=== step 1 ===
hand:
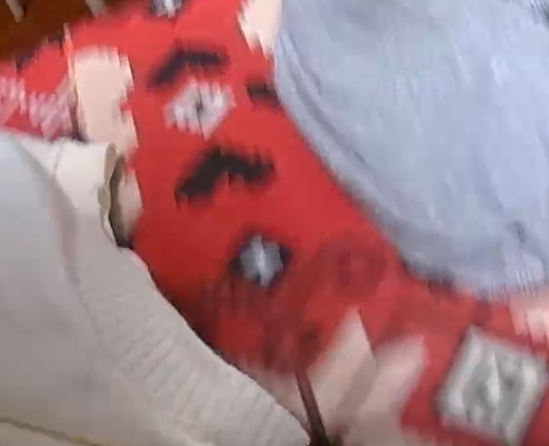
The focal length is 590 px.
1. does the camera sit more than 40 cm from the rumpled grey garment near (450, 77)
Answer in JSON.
{"answer": false}
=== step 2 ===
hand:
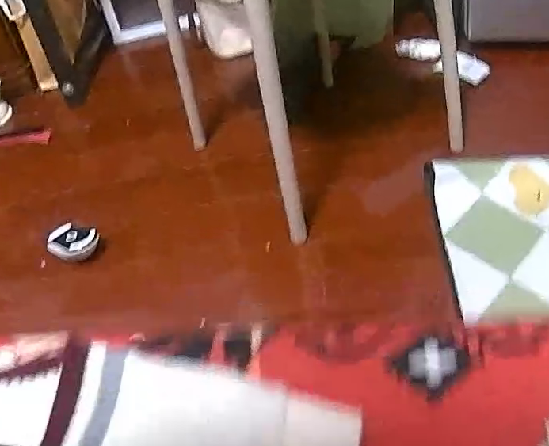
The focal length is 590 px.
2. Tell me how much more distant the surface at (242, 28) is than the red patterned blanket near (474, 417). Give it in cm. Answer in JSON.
{"answer_cm": 120.5}
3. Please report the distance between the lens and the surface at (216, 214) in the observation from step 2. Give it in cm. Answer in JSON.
{"answer_cm": 98.9}
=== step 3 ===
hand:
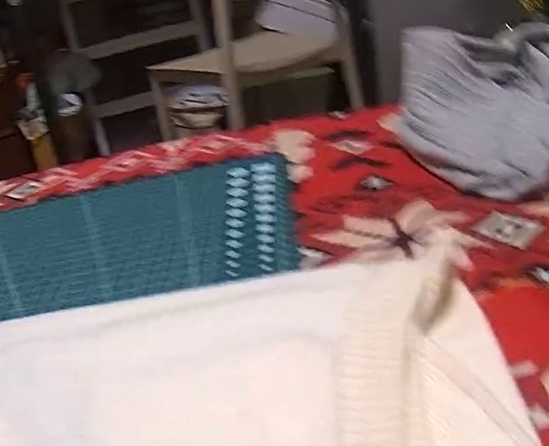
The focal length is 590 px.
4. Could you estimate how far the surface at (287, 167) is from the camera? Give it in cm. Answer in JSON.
{"answer_cm": 43.7}
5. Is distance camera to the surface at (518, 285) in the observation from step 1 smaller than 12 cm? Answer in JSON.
{"answer": false}
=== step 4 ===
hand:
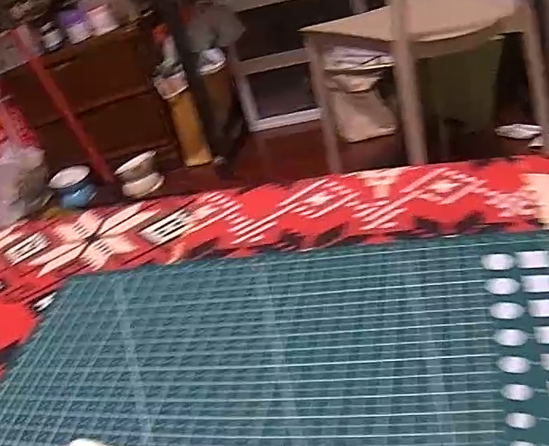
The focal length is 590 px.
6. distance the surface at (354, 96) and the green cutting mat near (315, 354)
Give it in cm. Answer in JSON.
{"answer_cm": 144.3}
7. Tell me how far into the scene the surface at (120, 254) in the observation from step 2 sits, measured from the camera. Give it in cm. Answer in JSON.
{"answer_cm": 96.6}
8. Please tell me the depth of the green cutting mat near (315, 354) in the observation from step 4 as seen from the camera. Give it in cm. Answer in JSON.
{"answer_cm": 25.4}
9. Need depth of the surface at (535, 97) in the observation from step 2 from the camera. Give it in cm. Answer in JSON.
{"answer_cm": 108.2}
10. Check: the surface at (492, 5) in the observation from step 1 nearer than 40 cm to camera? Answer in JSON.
{"answer": true}
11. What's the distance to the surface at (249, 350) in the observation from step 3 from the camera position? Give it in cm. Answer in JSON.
{"answer_cm": 22.8}
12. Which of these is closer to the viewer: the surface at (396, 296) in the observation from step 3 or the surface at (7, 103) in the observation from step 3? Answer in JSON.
{"answer": "surface at (396, 296) in the observation from step 3"}
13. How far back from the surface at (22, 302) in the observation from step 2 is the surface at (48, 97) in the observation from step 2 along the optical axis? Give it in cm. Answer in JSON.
{"answer_cm": 52.6}
